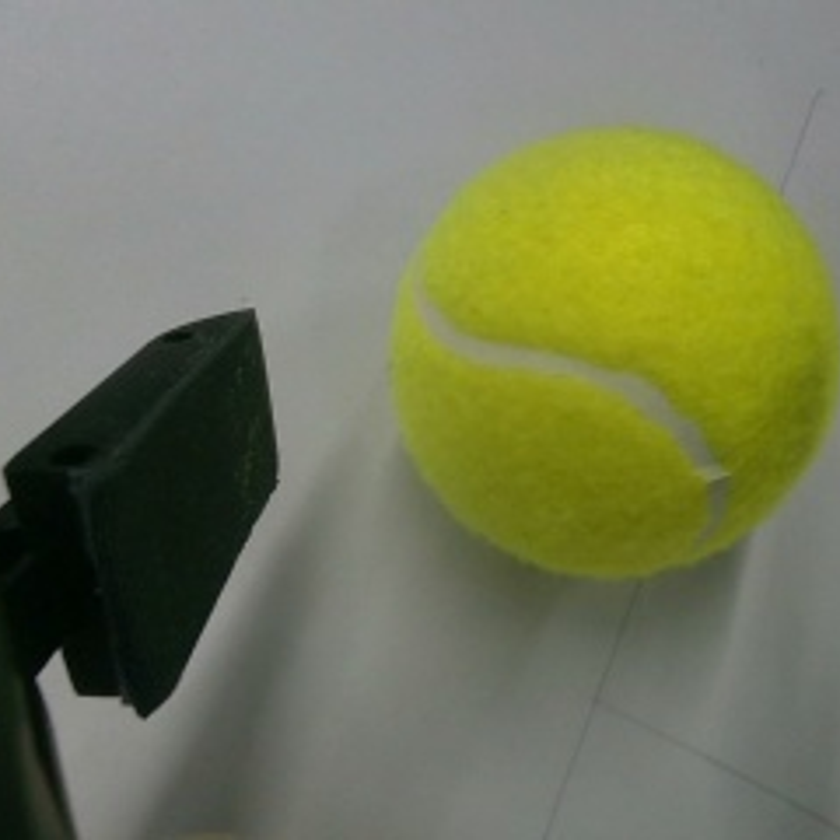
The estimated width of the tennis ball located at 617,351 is 5.9 cm.
